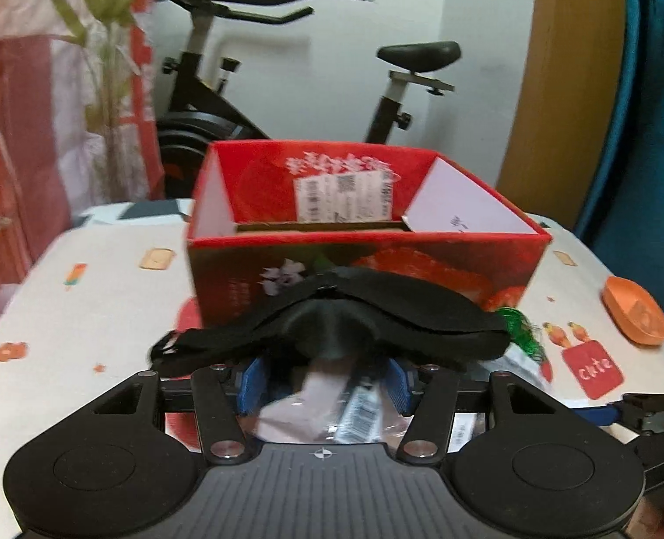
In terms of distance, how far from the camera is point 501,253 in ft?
0.79

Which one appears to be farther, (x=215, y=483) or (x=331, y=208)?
(x=331, y=208)

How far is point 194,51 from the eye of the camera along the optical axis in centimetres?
67.0

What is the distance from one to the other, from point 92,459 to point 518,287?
1.073ft

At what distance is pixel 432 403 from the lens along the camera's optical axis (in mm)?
76

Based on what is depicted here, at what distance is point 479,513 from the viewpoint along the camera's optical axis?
0.125 feet

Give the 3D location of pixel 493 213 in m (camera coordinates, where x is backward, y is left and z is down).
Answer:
(-0.324, -0.177, -0.062)

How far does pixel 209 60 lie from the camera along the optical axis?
2.979 ft

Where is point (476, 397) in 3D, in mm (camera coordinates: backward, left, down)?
(-87, -44, 39)

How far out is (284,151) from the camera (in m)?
0.37

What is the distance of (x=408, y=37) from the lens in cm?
94.0

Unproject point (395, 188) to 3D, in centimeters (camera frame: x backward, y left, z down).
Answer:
(-43.2, -8.7, -11.0)

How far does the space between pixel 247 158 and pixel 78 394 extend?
310 mm

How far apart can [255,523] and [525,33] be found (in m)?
0.92

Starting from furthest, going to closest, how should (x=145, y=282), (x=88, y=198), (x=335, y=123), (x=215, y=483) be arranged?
(x=335, y=123)
(x=88, y=198)
(x=145, y=282)
(x=215, y=483)

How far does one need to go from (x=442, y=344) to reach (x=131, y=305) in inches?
11.88

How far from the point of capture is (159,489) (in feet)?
0.14

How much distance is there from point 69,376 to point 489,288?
385mm

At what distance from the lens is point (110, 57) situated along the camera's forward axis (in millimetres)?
407

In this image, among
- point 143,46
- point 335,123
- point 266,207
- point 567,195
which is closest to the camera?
point 266,207

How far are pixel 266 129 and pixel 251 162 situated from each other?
2.706ft

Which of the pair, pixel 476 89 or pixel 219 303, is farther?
pixel 476 89

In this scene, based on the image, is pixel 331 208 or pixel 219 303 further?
pixel 331 208
